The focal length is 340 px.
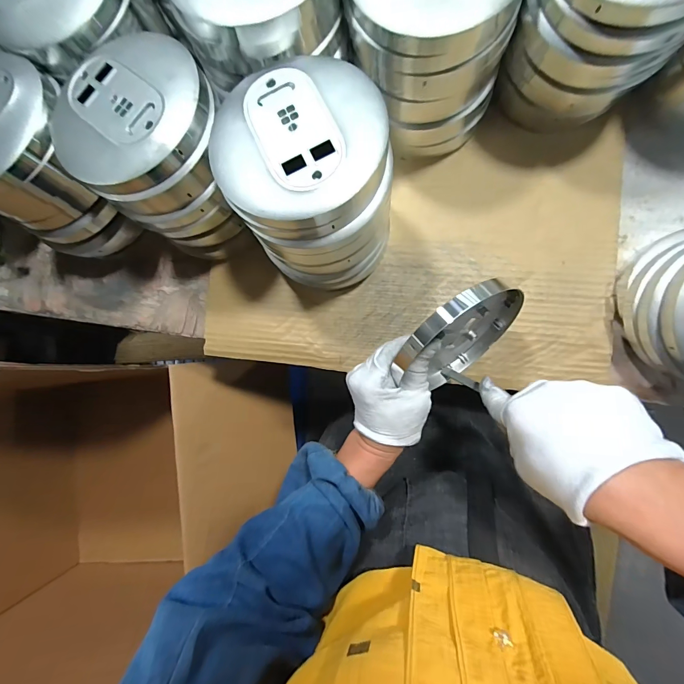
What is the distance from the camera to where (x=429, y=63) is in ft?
0.952

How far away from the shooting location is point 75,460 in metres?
0.852

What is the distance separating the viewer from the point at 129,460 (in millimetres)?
953

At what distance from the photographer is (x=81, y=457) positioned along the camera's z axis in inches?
33.98

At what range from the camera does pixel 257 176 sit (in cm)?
24.9

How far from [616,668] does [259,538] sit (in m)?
0.299

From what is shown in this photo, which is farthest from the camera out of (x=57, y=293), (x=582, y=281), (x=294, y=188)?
(x=57, y=293)

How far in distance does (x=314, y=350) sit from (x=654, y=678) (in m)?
0.755

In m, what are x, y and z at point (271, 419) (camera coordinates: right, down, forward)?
(-0.127, 0.140, 0.621)

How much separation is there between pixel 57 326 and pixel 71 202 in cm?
84.5

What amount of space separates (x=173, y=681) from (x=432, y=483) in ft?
0.882

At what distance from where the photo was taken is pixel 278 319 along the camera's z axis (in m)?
0.405

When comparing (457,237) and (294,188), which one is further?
(457,237)

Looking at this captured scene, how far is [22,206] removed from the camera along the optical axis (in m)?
0.332

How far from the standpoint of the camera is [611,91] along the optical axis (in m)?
0.314

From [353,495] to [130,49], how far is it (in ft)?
1.349

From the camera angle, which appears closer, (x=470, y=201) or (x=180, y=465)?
(x=470, y=201)

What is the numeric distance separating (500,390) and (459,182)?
0.786 ft

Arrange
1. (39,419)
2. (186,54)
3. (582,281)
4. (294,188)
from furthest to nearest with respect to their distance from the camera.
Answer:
(39,419), (582,281), (186,54), (294,188)

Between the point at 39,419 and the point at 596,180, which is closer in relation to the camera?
the point at 596,180

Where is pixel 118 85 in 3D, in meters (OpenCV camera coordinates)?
(-0.179, -0.206, 0.276)

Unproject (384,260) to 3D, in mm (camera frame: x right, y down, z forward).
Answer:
(48, -93, 390)

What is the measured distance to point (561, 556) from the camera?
0.367m
